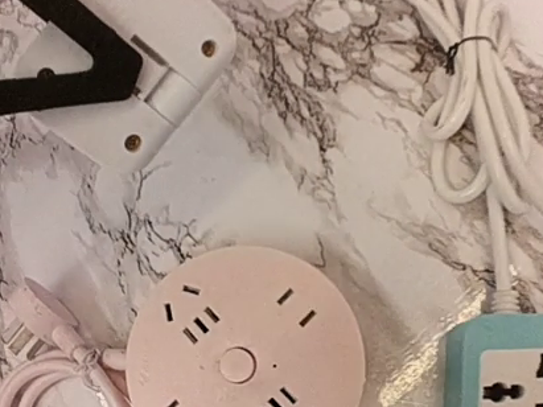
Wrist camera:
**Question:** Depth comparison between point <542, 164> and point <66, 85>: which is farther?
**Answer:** point <542, 164>

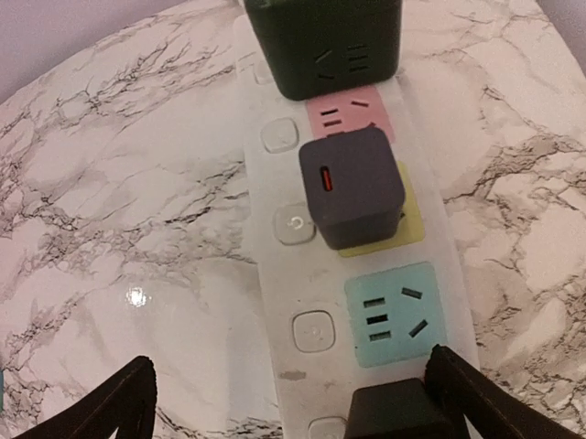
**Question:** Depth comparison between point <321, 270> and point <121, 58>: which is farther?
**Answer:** point <121, 58>

